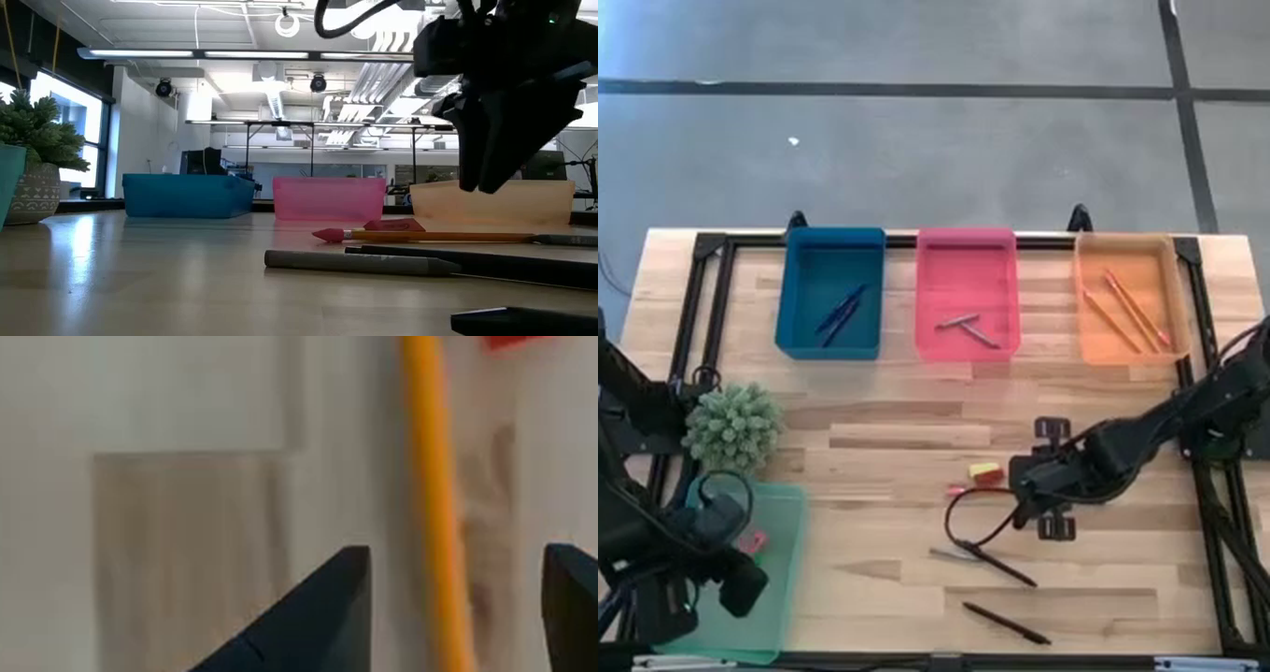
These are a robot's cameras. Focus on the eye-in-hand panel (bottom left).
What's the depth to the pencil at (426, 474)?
141 mm.
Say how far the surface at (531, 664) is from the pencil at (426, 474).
46 mm.
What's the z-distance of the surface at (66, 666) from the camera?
150 mm.
